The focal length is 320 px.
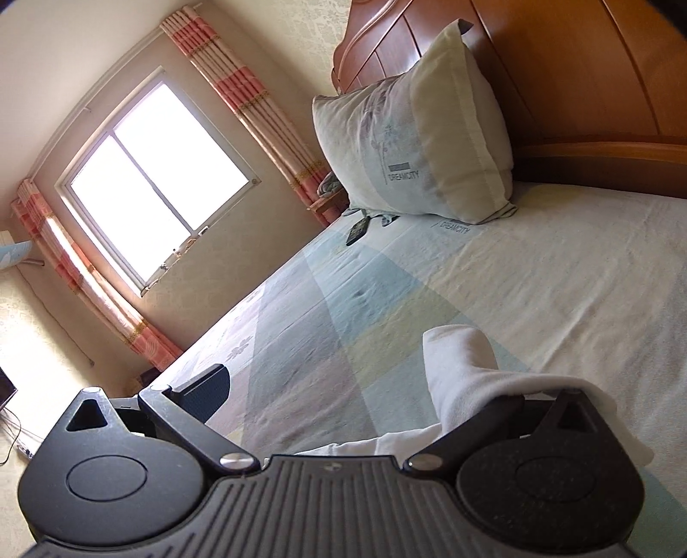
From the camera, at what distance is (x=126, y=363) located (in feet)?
8.009

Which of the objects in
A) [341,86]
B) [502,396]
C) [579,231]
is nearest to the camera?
[502,396]

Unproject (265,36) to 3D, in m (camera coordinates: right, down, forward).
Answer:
(-0.462, -1.783, 1.634)

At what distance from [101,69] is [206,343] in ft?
7.909

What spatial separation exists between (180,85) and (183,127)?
1.211 ft

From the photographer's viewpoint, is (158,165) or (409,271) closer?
(409,271)

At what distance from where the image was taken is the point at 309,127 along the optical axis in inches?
83.94

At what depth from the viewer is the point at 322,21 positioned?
1014 millimetres

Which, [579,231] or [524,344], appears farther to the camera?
[579,231]

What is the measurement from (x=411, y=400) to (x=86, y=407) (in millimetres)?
330

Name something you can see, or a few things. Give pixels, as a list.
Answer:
- sleeve (462, 378)

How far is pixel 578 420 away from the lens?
6.6 centimetres

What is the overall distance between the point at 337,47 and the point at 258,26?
1.091 m

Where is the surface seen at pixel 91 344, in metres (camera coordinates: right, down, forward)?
(-2.108, 0.429, 2.200)

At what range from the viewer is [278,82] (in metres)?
1.988

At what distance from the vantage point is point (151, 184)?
86.70 inches

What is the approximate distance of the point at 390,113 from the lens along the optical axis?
53.2 centimetres

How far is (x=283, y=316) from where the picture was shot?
87.6 centimetres
